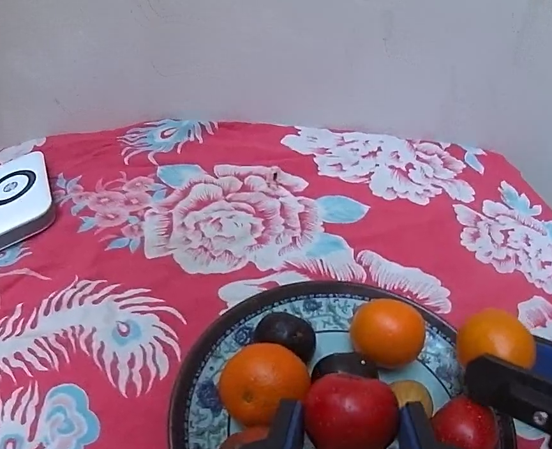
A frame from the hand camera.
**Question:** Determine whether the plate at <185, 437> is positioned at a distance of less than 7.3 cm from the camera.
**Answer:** no

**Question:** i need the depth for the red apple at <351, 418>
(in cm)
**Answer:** 9.8 cm

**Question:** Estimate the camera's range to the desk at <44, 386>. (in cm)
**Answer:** 14.8 cm

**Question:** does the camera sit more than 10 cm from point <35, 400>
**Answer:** yes

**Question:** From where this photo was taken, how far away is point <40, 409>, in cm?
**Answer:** 13.9 cm

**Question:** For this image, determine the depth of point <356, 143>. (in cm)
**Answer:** 34.8 cm

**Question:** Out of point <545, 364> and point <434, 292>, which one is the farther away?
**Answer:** point <434, 292>

